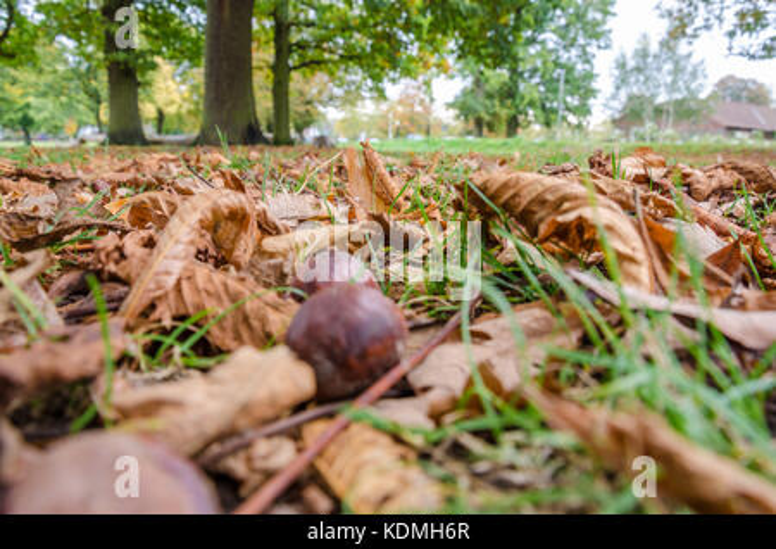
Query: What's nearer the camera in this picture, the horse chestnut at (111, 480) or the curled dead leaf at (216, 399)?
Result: the horse chestnut
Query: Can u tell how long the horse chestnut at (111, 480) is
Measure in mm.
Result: 35 mm
